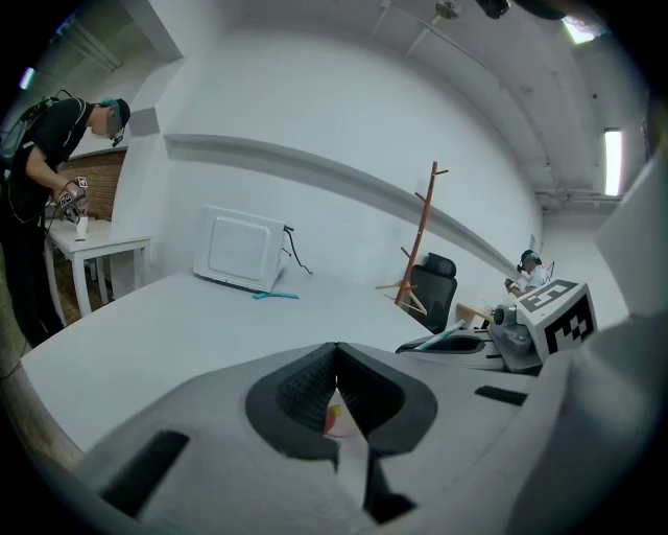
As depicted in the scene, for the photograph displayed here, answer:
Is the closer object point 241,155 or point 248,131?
point 248,131

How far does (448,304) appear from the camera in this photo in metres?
1.236

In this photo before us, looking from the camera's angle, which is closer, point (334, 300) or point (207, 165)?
point (334, 300)

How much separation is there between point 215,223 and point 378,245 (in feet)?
3.425

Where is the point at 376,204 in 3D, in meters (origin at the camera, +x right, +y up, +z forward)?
(0.312, 0.471, 1.121)

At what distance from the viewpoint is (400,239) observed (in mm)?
1214

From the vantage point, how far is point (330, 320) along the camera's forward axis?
0.482 meters

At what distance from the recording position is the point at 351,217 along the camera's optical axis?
1.102m

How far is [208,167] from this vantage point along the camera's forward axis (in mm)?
825

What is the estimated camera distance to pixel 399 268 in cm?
126.1

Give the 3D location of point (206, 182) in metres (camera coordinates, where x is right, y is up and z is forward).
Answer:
(-0.903, 0.593, 0.844)

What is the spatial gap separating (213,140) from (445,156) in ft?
5.905

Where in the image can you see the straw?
(440, 335)

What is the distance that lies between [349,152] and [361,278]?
35.42 inches

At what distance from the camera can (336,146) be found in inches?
33.92

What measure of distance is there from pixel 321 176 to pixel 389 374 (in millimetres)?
1170

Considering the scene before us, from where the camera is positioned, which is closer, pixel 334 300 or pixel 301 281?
pixel 334 300

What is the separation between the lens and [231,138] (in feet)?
2.379
